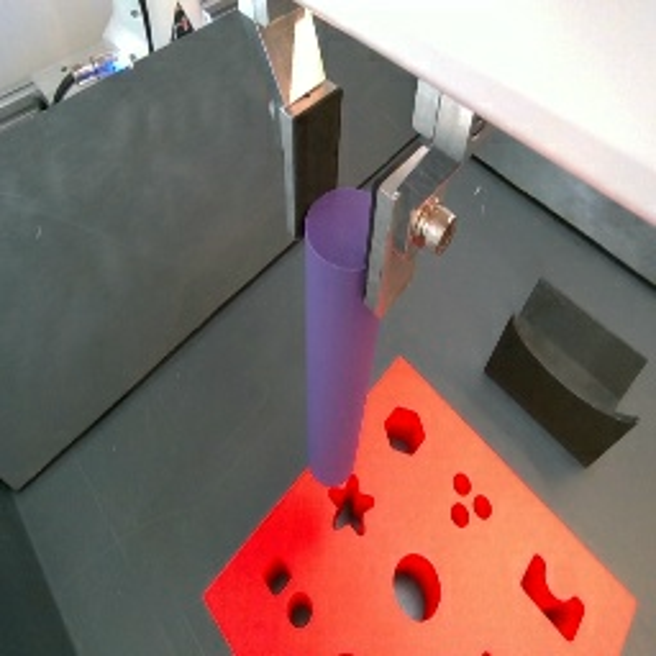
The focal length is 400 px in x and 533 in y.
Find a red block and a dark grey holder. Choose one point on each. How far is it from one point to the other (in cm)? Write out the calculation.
Red block: at (472, 552), depth ~ 30.5 cm
Dark grey holder: at (565, 362), depth ~ 43.5 cm
Gap in the image plane ~ 18.2 cm
Depth gap = 43.5 - 30.5 = 13.0 cm
Distance = sqrt(gap in the image plane**2 + depth gap**2) = sqrt(18.2**2 + 13.0**2) = 22.4 cm
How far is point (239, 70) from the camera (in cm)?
45.6
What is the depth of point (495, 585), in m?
0.295
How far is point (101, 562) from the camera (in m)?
0.342
